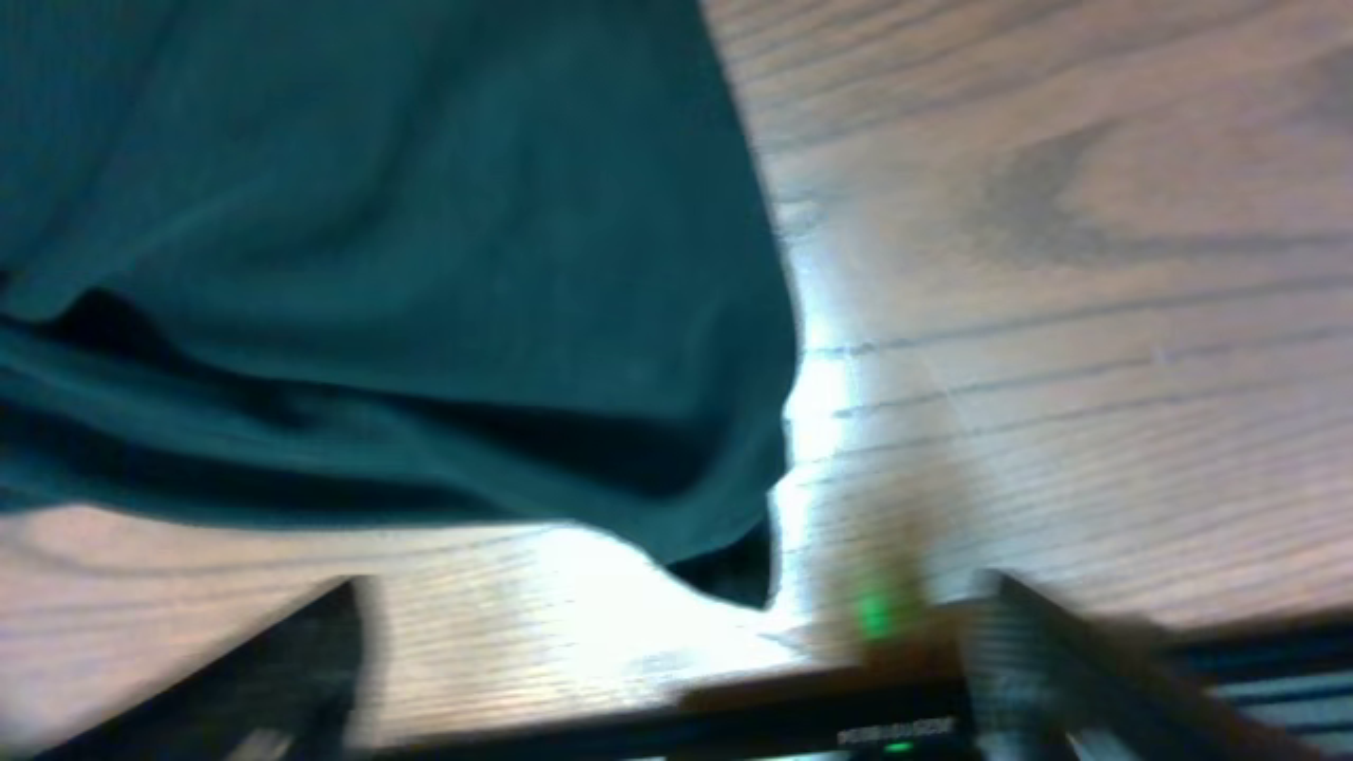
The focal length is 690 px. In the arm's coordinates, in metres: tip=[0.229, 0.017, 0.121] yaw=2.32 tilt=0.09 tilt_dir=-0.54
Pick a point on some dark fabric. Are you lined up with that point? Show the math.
Dark fabric: at (396, 299)
Going straight down, the gripper lands at: (707, 307)
Offset right in the image ≈ -0.098 m
Offset up in the image ≈ 0.000 m
Image right, in the arm's axes = (cos(yaw), sin(yaw)) = (cos(2.32), sin(2.32)) = (-0.681, 0.732)
Image up, in the arm's axes = (-sin(yaw), cos(yaw)) = (-0.732, -0.681)
Move = offset right × image right + offset up × image up = -0.098 × (-0.681, 0.732) + 0.000 × (-0.732, -0.681) = (0.067, -0.072) m
Target = tip + move = (0.229, 0.017) + (0.067, -0.072) = (0.296, -0.055) m
Length of the move = √(0.067² + (-0.072)²) = 0.098 m
Lined up (within 0.02 m)? 0.098 ≥ 0.02, so no
